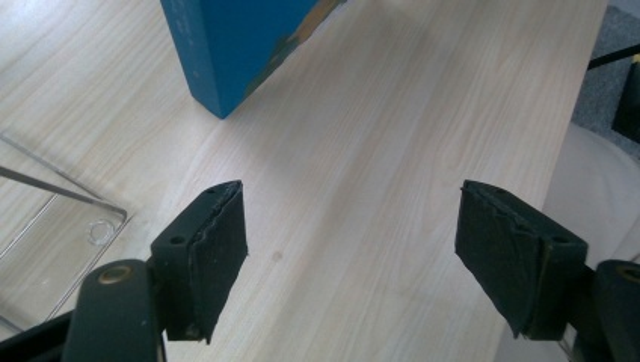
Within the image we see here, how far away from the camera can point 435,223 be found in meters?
0.224

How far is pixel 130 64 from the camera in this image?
228 mm

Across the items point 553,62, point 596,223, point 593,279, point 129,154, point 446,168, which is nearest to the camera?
point 593,279

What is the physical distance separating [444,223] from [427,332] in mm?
71

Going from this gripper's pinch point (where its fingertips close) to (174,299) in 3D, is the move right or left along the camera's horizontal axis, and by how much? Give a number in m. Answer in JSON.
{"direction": "left", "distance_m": 0.040}

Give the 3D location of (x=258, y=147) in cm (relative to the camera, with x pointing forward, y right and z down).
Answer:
(22.3, -4.2, -2.3)

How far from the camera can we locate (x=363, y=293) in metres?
0.206

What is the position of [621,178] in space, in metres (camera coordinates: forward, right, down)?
(0.306, 0.283, -0.003)

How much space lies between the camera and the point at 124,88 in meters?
0.223

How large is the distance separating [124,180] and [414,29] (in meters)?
0.242

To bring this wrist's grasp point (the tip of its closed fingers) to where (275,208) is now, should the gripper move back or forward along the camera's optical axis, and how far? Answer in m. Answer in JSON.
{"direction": "forward", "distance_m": 0.100}

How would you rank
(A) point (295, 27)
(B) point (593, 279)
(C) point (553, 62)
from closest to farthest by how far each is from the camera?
(B) point (593, 279) → (A) point (295, 27) → (C) point (553, 62)

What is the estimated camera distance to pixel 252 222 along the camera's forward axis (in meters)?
0.209

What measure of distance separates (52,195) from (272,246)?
0.138 metres

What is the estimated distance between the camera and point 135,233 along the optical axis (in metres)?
0.199

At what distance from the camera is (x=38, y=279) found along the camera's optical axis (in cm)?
18.7

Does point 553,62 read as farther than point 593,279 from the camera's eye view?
Yes

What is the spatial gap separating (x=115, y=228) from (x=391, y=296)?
6.93 inches

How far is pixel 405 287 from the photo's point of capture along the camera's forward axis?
0.210m

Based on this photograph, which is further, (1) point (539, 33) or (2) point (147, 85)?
(1) point (539, 33)

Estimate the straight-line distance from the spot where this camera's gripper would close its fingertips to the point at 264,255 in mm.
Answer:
109

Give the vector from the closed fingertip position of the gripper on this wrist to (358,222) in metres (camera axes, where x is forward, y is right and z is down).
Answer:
(0.104, 0.016, 0.020)

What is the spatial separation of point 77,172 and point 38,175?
2.2 cm

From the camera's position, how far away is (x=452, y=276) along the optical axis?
215 mm

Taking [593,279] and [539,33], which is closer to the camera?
[593,279]

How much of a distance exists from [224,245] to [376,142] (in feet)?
0.553

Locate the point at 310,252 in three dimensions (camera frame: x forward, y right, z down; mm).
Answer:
(209, -7, 45)
